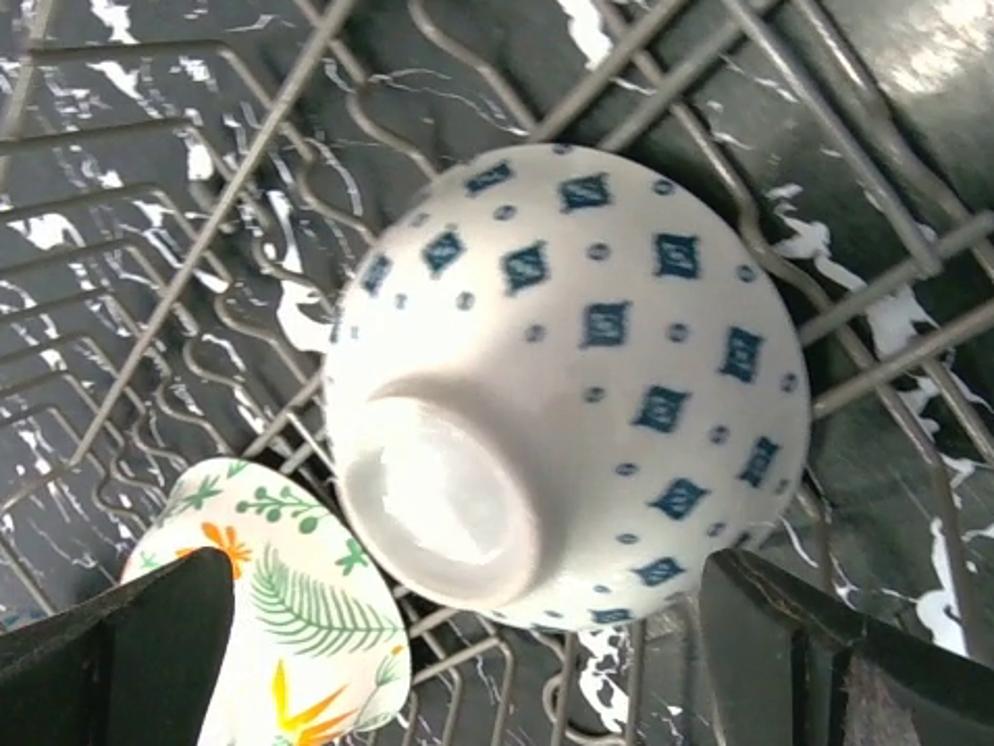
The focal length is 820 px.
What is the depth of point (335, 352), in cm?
17.6
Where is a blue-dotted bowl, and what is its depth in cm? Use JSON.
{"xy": [566, 391], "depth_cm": 14.7}
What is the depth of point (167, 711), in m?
0.12
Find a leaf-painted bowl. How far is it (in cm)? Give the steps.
Position in the image: (317, 670)
Edges: (202, 462), (325, 742)
Size in pixels = √((325 - 202)² + (742 - 462)²) = 306 px
Actual size ≈ 10.8 cm
Depth = focal length × actual size / size in pixels = 820 × 10.8 / 306 = 28.9 cm
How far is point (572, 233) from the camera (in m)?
0.15
